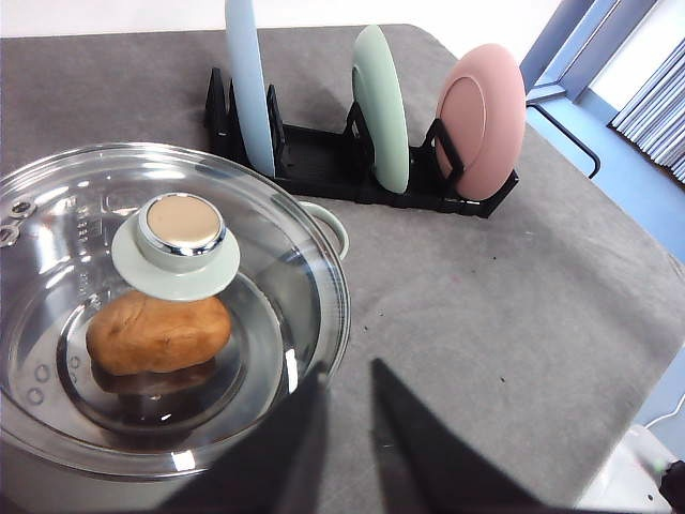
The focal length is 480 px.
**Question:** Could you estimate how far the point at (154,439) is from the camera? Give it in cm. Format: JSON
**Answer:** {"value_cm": 34.9}

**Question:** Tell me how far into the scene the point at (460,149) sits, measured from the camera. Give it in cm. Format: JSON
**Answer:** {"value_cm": 63.6}

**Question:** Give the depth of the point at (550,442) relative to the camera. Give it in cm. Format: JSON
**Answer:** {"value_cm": 51.3}

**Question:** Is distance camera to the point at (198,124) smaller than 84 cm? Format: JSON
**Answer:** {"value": true}

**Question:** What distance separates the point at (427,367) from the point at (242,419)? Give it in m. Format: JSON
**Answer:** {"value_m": 0.213}

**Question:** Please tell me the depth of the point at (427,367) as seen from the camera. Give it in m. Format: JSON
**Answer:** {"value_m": 0.514}

